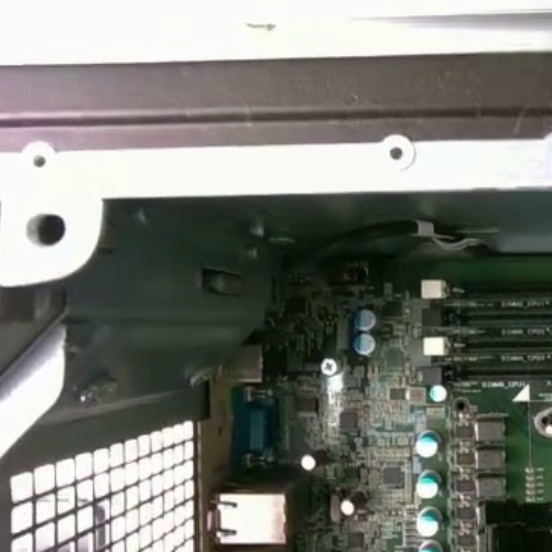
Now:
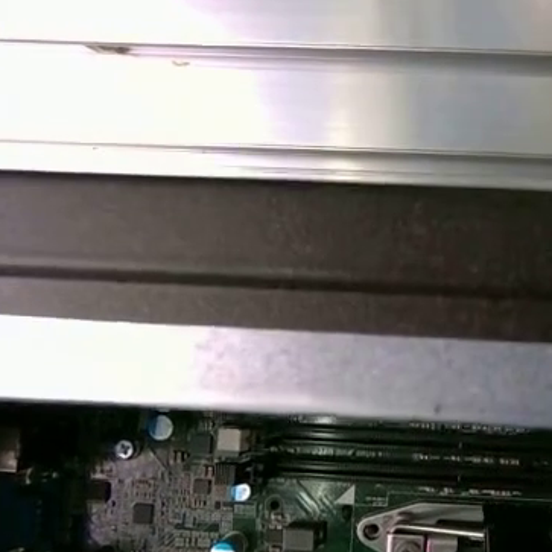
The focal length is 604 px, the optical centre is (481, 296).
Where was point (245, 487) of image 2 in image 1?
[440, 388]
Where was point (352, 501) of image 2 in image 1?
[527, 398]
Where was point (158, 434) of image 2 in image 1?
[362, 349]
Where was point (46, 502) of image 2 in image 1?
[267, 415]
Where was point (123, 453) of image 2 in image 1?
[328, 370]
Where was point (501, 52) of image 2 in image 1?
out of view
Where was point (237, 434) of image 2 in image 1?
[440, 340]
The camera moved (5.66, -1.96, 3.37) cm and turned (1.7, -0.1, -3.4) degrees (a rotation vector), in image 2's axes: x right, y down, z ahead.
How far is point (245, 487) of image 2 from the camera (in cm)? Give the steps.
Same point in image 1: (440, 388)
Lens distortion: small
Corrected for the turn = (440, 388) rotated by (-1.7, 0.1, 3.4) degrees = (435, 404)
Parallax in x = 435 - 245 = 190 px
Pixels from centre = 435 - 481 = -46 px
Depth = (focal length · move right - pixels from centre · move ahead) / parallax = (604 · 5.66 - (-46) · 3.37) / 190 = (3418.64 - (-155.02)) / 190 = 3573.66 / 190 = 18.8 cm
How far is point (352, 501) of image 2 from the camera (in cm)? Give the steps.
Same point in image 1: (527, 398)
Lens distortion: small
Corrected for the turn = (527, 398) rotated by (-1.7, 0.1, 3.4) degrees = (522, 419)
Parallax in x = 522 - 352 = 170 px
Pixels from centre = 522 - 481 = 41 px
Depth = (focal length · move right - pixels from centre · move ahead) / parallax = (604 · 5.66 - 41 · 3.37) / 170 = (3418.64 - 138.17) / 170 = 3280.47 / 170 = 19.3 cm
